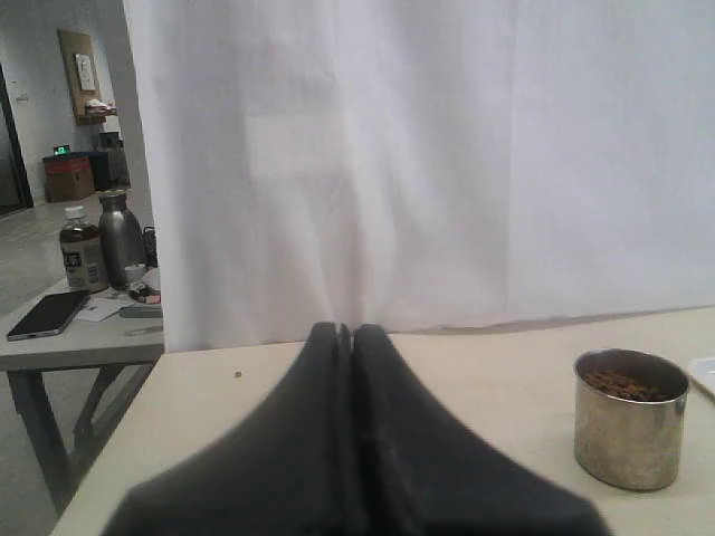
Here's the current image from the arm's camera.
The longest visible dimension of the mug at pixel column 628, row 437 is 112 mm.
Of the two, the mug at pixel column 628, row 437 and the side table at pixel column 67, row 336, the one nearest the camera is the mug.
